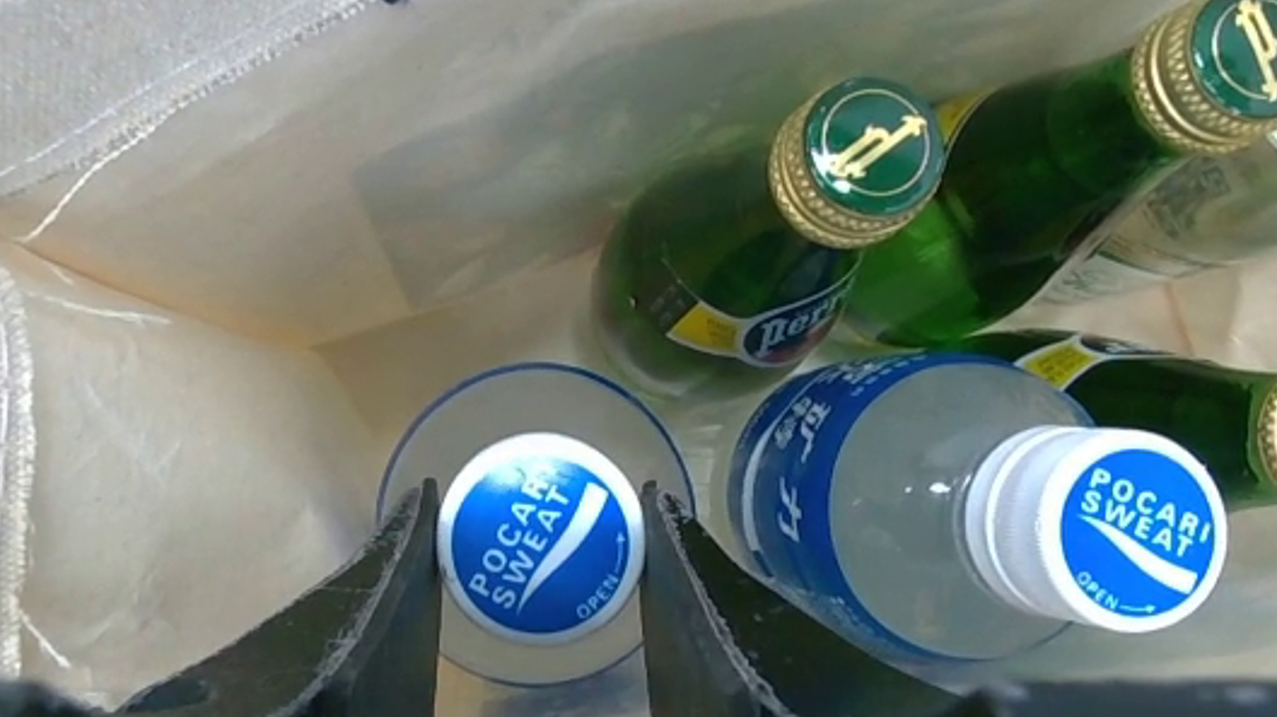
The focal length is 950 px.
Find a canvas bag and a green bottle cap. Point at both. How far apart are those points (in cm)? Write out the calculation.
Canvas bag: pixel (266, 162), depth ≈ 14.3 cm
Green bottle cap: pixel (1227, 66), depth ≈ 16.3 cm
Gap in the image plane ≈ 16.3 cm
Depth gap = 16.3 − 14.3 = 2.0 cm
Distance = √(gap in the image plane² + depth gap²) = √(16.3² + 2.0²) = 16.4 cm
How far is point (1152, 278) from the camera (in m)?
0.284
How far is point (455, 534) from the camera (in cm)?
12.8
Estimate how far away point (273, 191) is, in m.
0.157
